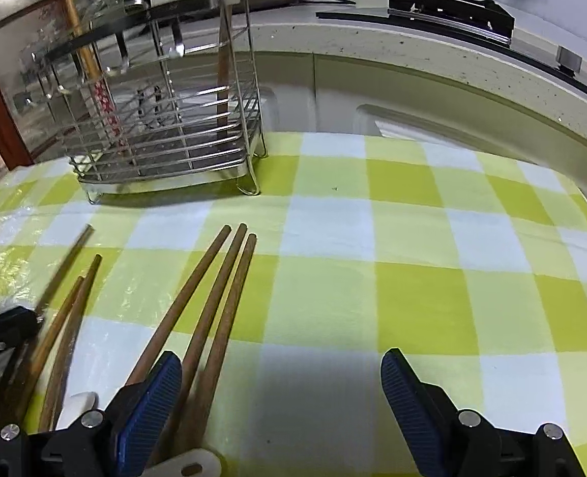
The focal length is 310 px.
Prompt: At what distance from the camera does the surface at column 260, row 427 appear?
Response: It's about 117mm away.

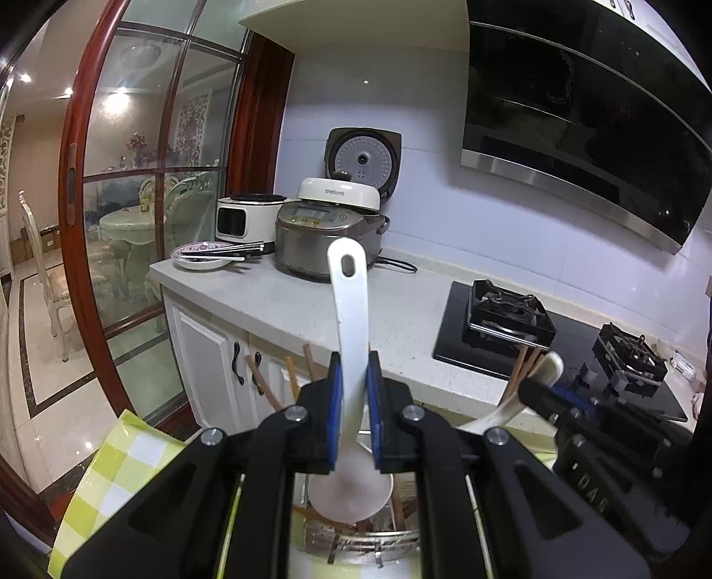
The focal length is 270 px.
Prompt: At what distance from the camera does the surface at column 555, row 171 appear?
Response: It's about 563mm away.

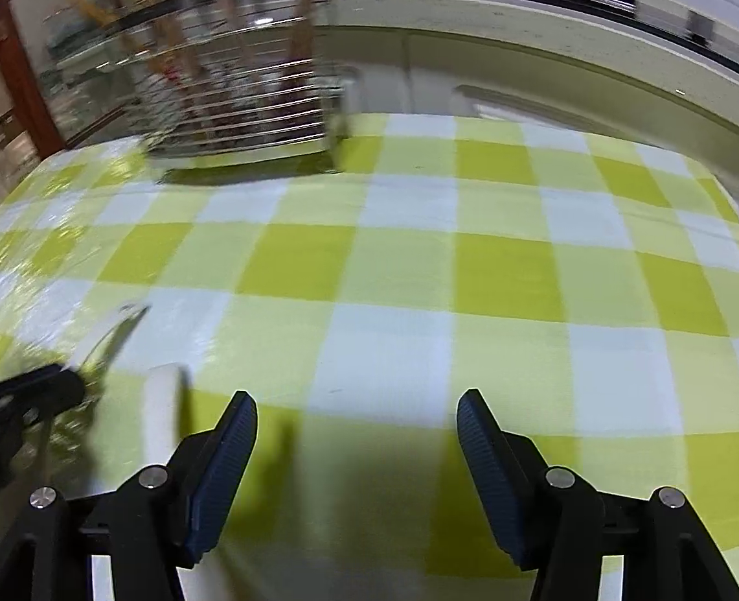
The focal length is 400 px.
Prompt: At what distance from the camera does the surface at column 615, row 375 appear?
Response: It's about 155mm away.

